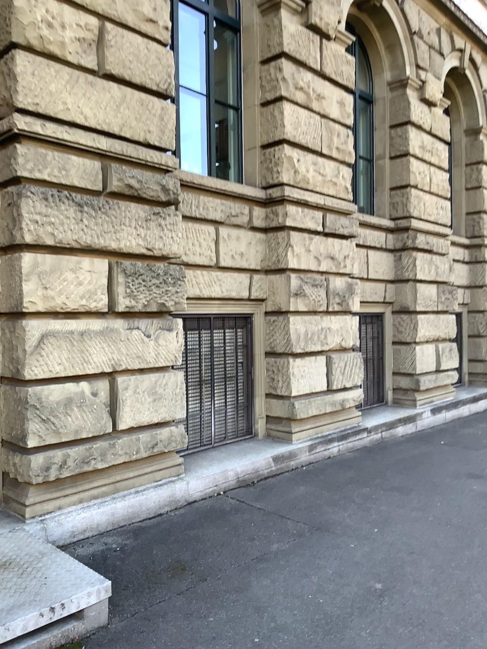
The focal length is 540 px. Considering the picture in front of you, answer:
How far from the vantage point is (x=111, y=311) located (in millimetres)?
4508

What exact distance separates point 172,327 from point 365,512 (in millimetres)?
2339

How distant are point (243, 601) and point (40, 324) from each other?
242cm

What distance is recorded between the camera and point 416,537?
13.3ft

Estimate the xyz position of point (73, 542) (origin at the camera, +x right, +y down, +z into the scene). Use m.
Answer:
(-1.25, 1.66, 3.97)

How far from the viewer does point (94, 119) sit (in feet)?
14.7

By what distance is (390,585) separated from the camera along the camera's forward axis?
3363 millimetres

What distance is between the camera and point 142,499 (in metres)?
4.57

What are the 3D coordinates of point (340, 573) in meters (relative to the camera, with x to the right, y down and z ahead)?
(0.64, 1.68, 3.52)

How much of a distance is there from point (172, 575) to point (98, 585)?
67 cm

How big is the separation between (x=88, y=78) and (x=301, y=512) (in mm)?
4056

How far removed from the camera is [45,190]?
4160 mm

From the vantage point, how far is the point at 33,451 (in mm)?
4043

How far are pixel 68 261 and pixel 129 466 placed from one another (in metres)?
1.81

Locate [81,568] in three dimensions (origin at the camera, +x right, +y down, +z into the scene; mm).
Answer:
(-933, 1450, 3109)

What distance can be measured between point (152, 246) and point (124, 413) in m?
1.51

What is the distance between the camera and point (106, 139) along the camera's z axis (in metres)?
4.57

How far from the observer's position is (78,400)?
14.1 feet
